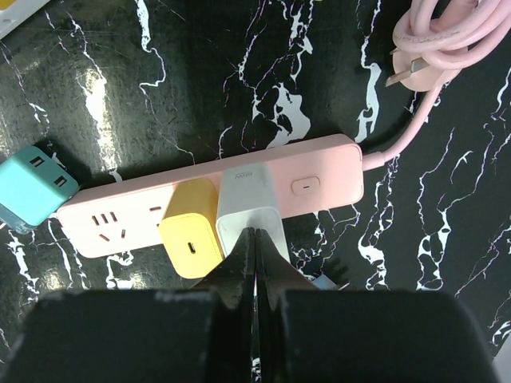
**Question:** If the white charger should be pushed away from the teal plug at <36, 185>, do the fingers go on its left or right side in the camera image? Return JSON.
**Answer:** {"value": "left"}

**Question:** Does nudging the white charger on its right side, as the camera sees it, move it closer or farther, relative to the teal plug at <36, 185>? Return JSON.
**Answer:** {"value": "closer"}

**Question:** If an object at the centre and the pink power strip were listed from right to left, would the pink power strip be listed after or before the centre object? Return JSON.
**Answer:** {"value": "after"}

